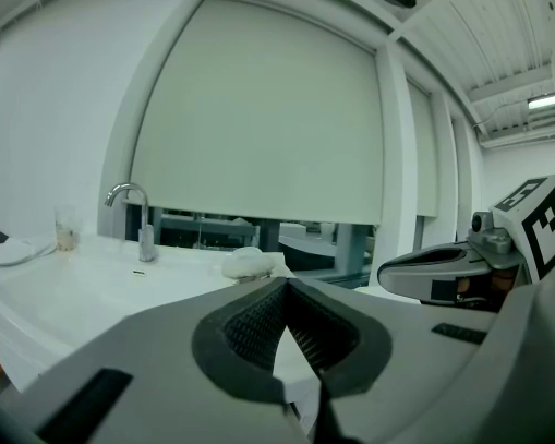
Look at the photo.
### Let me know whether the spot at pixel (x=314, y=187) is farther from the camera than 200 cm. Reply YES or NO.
NO

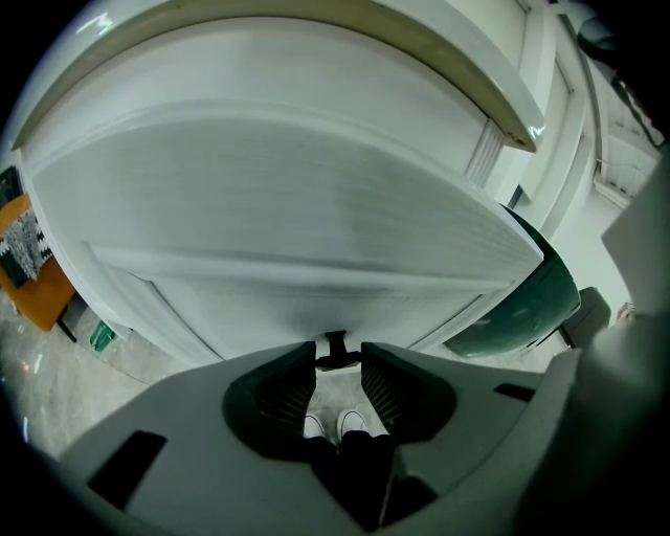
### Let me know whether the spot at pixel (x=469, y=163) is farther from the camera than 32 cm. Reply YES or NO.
NO

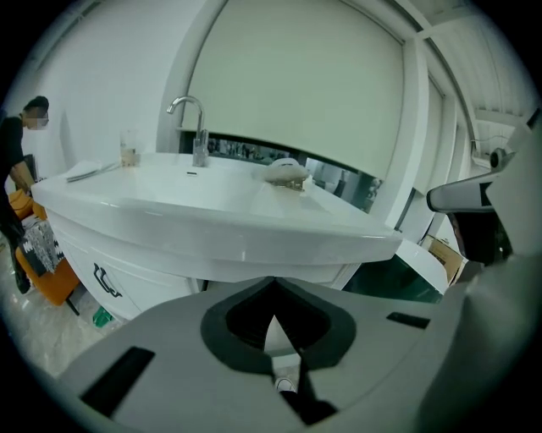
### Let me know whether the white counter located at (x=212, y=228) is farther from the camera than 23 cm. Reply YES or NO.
NO

